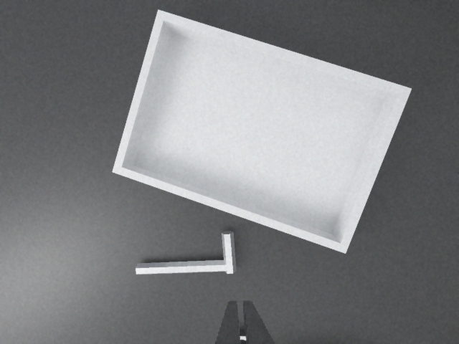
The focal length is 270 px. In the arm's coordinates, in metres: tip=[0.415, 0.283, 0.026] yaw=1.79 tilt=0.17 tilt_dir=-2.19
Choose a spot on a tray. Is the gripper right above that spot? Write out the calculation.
Tray: at (258, 130)
Where the gripper would land: (245, 240)
Offset right in the picture ≈ 0.010 m
Offset up in the picture ≈ 0.085 m
Picture right, in the arm's axes = (cos(yaw), sin(yaw)) = (cos(1.79), sin(1.79)) = (-0.217, 0.976)
Picture up, in the arm's axes = (-sin(yaw), cos(yaw)) = (-0.976, -0.217)
Move = offset right * picture right + offset up * picture up = 0.010 * (-0.217, 0.976) + 0.085 * (-0.976, -0.217) = (-0.085, -0.009) m
New position = tip + move = (0.415, 0.283) + (-0.085, -0.009) = (0.330, 0.274) m
Distance to move = sqrt((-0.085)^2 + (-0.009)^2) = 0.085 m
Lined up (within 0.02 m)? 0.085 >= 0.02, so no
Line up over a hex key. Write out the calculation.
Hex key: at (196, 265)
Where the gripper would land: (245, 240)
Offset right in the picture ≈ -0.037 m
Offset up in the picture ≈ -0.017 m
Picture right, in the arm's axes = (cos(yaw), sin(yaw)) = (cos(1.79), sin(1.79)) = (-0.217, 0.976)
Picture up, in the arm's axes = (-sin(yaw), cos(yaw)) = (-0.976, -0.217)
Move = offset right * picture right + offset up * picture up = -0.037 * (-0.217, 0.976) + (-0.017) * (-0.976, -0.217) = (0.025, -0.032) m
New position = tip + move = (0.415, 0.283) + (0.025, -0.032) = (0.440, 0.251) m
Distance to move = sqrt(0.025^2 + (-0.032)^2) = 0.041 m
Lined up before the move (within 0.02 m)? 0.041 >= 0.02, so no
